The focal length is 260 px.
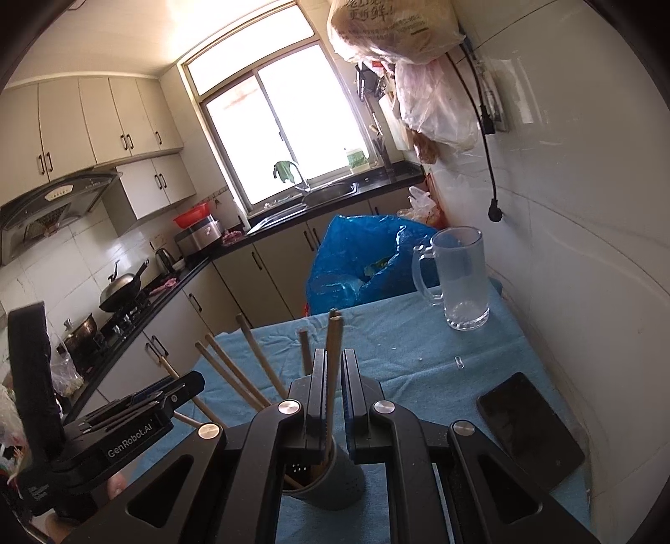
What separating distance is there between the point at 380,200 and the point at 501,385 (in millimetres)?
1221

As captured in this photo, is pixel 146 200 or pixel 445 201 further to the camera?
pixel 146 200

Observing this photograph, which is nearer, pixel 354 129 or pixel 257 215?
pixel 354 129

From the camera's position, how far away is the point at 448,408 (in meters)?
0.279

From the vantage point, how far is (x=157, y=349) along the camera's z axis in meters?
1.039

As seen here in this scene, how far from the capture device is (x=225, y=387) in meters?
0.477

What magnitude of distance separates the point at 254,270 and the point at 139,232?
41.73 inches

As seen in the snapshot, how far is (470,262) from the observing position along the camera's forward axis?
32.1 centimetres

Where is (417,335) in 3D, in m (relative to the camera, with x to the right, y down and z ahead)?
(0.149, 0.078, 0.417)

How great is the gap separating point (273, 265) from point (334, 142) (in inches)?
41.57

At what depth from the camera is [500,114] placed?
300 mm

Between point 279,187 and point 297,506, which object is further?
point 279,187

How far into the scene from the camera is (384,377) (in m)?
0.366

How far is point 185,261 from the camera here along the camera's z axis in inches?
65.65

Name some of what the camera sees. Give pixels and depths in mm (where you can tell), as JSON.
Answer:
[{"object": "black phone", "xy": [529, 427], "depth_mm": 193}, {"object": "glass mug", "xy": [460, 280]}]

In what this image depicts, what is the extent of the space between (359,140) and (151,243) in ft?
5.990

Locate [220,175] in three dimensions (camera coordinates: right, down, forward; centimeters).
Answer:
(-90.6, -94.9, 184.8)

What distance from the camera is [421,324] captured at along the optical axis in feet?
1.423
